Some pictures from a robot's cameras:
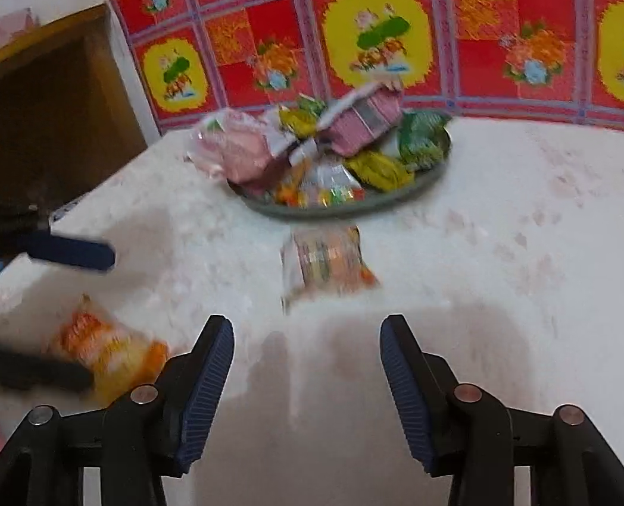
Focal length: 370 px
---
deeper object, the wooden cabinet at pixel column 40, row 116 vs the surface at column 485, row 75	wooden cabinet at pixel column 40, row 116
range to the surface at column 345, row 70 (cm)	35.6
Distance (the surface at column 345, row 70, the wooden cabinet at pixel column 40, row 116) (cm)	59.4
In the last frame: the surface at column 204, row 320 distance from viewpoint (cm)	18.5
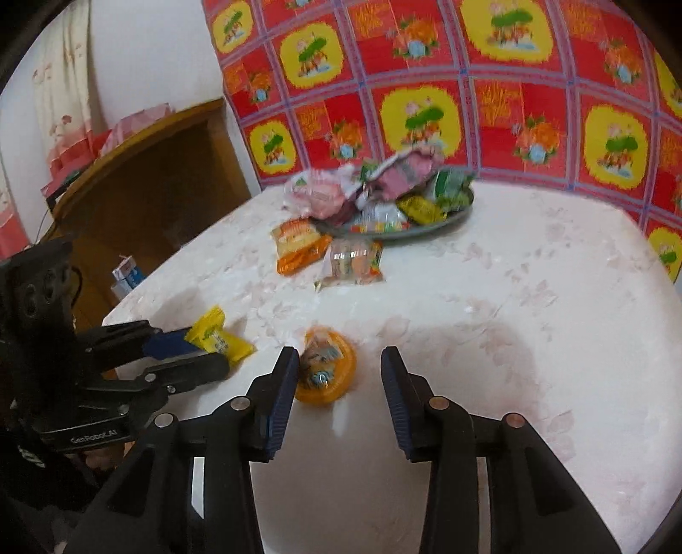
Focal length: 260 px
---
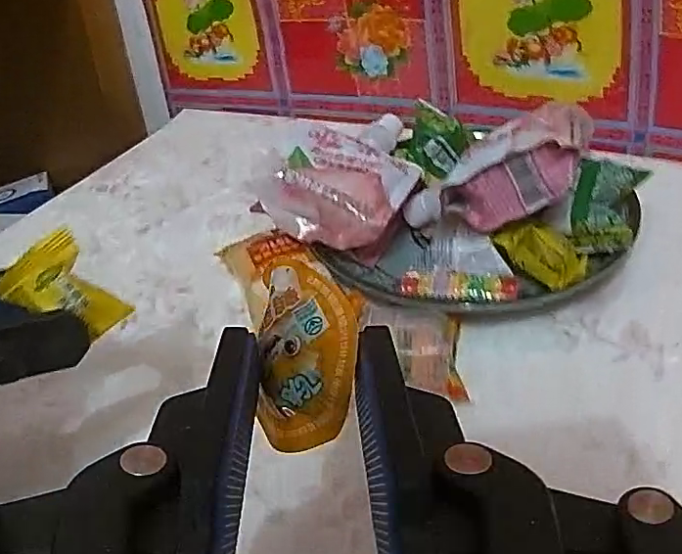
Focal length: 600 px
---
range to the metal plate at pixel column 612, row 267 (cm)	24.0
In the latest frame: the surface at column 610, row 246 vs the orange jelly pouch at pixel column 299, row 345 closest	orange jelly pouch at pixel column 299, row 345
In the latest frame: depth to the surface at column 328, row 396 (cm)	12.0
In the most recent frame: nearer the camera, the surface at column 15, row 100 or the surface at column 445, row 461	surface at column 445, row 461
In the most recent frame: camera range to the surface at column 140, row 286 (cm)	30.5
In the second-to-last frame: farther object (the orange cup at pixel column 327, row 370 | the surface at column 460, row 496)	orange cup at pixel column 327, row 370
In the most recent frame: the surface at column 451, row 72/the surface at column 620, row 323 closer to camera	surface at column 620, row 323
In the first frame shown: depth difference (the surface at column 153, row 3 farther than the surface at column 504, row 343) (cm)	22.7
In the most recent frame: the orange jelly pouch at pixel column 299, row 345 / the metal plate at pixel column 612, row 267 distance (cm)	17.3
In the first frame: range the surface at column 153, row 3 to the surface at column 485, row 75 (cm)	41.7
